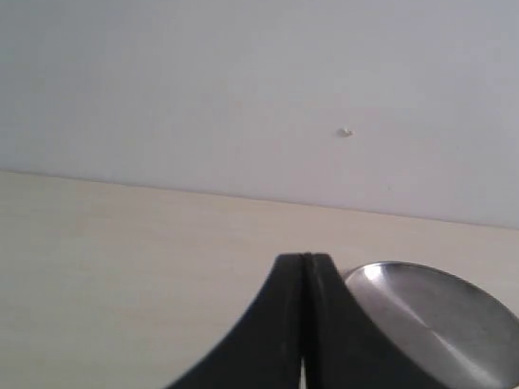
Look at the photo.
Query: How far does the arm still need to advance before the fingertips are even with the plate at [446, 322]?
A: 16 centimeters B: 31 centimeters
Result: B
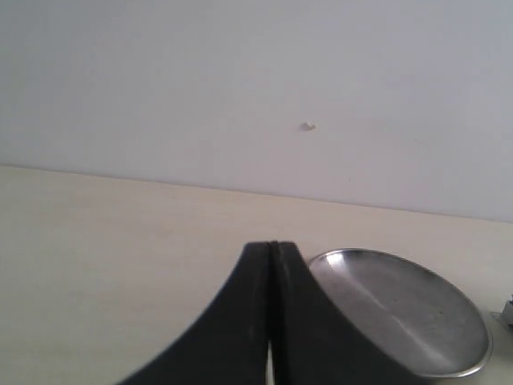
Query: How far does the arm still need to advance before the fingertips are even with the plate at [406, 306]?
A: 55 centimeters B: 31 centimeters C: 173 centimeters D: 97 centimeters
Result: B
